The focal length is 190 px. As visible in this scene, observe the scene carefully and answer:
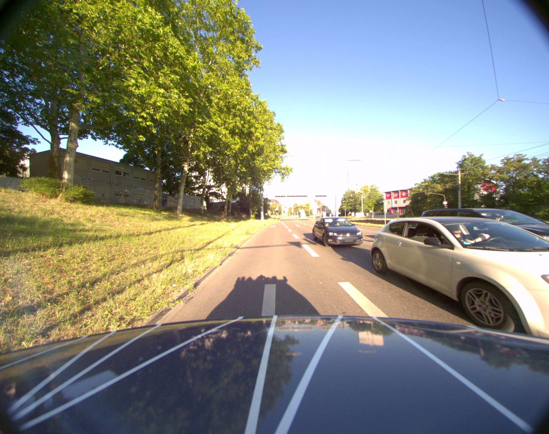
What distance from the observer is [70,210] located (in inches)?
387

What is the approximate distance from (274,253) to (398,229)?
5276 millimetres

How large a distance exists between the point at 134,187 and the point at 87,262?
27.7 m

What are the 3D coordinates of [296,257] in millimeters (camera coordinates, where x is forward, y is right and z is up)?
(7697, 850, -1534)

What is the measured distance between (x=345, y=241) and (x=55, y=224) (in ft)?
38.4

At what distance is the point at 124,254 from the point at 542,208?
2009 inches

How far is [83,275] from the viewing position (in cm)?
464

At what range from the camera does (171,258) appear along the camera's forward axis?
6.34m

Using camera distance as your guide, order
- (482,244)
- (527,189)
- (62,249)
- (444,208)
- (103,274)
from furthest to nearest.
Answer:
(444,208), (527,189), (62,249), (103,274), (482,244)

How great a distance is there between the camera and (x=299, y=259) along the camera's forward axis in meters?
7.38

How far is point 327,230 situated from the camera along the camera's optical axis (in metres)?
9.45

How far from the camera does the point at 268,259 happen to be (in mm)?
7559

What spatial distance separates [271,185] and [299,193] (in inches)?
529

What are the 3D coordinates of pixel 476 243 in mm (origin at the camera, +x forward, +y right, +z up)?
(3855, 4015, -490)

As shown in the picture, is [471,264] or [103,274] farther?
[103,274]

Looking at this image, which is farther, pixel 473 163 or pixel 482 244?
pixel 473 163

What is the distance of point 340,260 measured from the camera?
705 centimetres

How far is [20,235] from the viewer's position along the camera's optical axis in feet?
18.6

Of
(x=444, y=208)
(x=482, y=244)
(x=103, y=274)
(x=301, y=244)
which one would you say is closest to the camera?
(x=482, y=244)

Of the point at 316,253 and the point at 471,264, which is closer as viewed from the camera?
the point at 471,264

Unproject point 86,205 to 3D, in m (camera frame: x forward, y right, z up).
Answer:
(11.63, -11.43, 0.85)

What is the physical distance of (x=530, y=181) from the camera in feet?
112

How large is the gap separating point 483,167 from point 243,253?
194 feet
